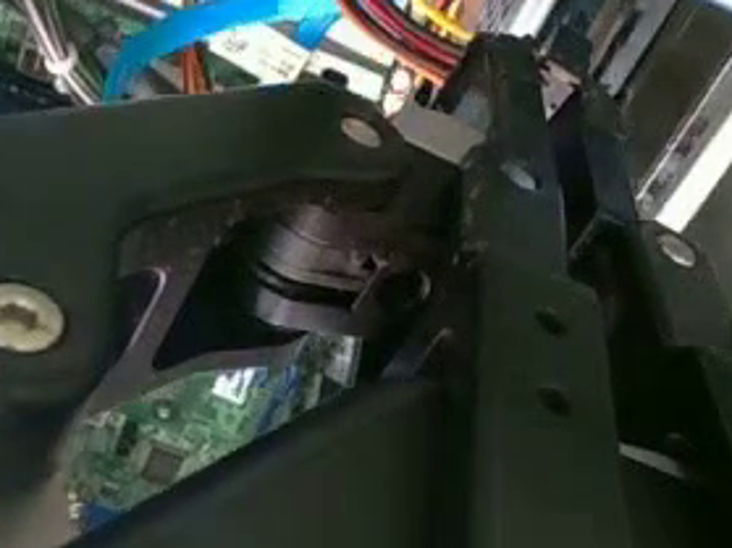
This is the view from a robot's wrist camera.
<question>From this vantage point, how far off is the point at 418,391?</question>
<answer>87 mm.</answer>
<question>Determine the distance from the point at 528,538 to the point at 289,169.</question>
<answer>47 mm.</answer>
<question>Give me the range from the camera to the point at 379,410.</question>
<answer>83 mm.</answer>
<question>Work out how far the point at 379,410 is from the point at 310,213.</question>
<answer>30 mm.</answer>
<question>Am I right that the point at 528,538 is closer to the camera than the point at 135,124, or not?</question>
<answer>Yes.</answer>
<question>How long would a straight line from the point at 321,182 to the point at 135,124 be?</question>
<answer>20 mm.</answer>
<question>How far does the point at 321,182 lie from the point of view of this shot?</question>
<answer>105 mm.</answer>
<question>Is the point at 310,213 less than 300 mm out from the lens?</question>
<answer>Yes.</answer>
